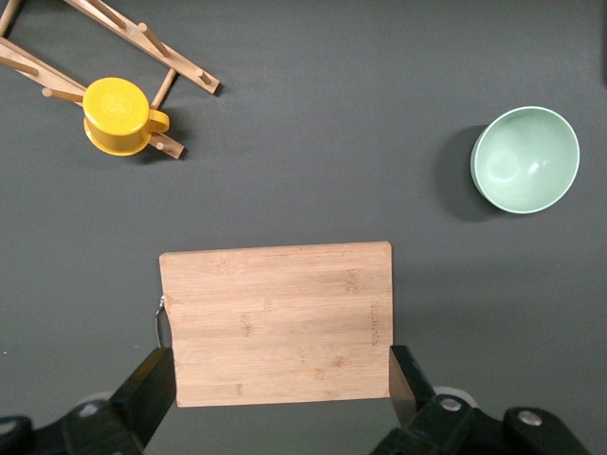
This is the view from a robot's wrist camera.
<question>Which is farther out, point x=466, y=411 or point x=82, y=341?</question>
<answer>point x=82, y=341</answer>
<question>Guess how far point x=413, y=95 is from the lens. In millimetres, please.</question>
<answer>504 millimetres</answer>
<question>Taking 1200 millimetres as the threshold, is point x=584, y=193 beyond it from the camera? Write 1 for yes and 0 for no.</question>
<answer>0</answer>
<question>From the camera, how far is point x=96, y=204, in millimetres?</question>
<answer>523 millimetres</answer>
